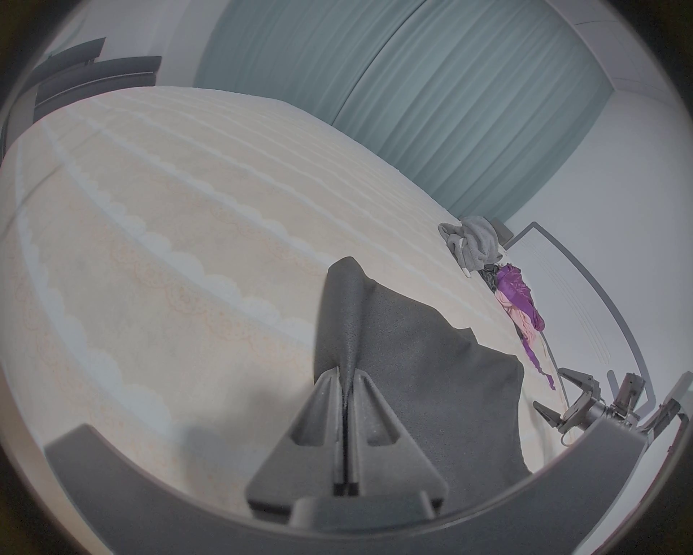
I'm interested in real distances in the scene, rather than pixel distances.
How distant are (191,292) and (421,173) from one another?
1.653 meters

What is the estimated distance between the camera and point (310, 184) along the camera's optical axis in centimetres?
25.0

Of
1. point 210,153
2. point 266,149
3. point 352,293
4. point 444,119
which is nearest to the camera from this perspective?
point 352,293

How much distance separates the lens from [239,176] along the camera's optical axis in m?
0.178

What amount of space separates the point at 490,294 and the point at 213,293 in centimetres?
63.1

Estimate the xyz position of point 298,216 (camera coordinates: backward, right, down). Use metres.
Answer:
(-0.188, -0.050, -0.064)

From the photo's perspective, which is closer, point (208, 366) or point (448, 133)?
point (208, 366)

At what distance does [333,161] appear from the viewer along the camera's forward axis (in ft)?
1.268

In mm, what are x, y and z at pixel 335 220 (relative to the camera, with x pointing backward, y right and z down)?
(-223, -13, -71)

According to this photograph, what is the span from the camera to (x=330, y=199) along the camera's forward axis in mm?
251

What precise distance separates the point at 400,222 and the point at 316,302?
0.288 meters

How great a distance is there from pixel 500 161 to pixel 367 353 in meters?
1.847

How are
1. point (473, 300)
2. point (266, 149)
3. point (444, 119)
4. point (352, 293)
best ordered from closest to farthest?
point (352, 293) → point (266, 149) → point (473, 300) → point (444, 119)

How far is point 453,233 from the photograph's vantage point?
0.518m

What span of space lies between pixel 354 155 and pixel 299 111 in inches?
23.82

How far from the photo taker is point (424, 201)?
78.3 centimetres

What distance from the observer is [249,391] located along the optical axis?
0.079 m

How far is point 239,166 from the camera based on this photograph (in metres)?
0.189

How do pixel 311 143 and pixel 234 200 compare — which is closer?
pixel 234 200

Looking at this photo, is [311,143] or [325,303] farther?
[311,143]

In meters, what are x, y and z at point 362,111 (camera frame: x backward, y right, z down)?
(-1.112, 0.125, -1.244)

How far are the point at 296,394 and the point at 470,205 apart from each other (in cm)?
186.4

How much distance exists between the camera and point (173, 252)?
0.310ft
